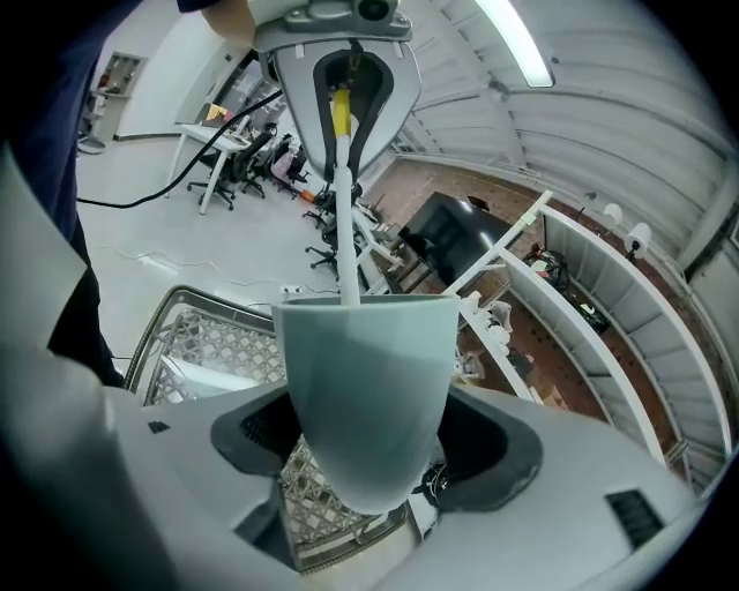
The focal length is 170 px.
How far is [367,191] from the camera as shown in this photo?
4.315 m

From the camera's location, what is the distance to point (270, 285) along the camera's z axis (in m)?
1.459

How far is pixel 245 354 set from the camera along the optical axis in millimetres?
352

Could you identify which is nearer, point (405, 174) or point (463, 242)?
point (463, 242)

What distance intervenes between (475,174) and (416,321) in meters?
2.879

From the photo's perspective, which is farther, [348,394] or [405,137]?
[405,137]

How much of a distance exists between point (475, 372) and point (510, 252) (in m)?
1.184

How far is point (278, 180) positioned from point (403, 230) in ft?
11.512

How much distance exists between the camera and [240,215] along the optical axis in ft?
5.890

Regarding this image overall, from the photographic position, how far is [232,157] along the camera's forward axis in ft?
4.559

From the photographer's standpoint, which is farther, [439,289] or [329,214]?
[329,214]

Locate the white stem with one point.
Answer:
(343, 230)

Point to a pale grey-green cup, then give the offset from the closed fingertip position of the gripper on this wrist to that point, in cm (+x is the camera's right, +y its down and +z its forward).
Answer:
(366, 391), offset (0.6, -1.4, -4.1)

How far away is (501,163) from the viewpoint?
59.13 inches

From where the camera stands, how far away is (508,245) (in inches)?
36.45

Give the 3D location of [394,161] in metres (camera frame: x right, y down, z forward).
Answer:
(0.638, -3.529, 3.894)

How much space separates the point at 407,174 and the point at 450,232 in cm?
260.0

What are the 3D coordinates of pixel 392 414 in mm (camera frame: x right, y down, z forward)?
(10, 53, 68)

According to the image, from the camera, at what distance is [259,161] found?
201.1cm
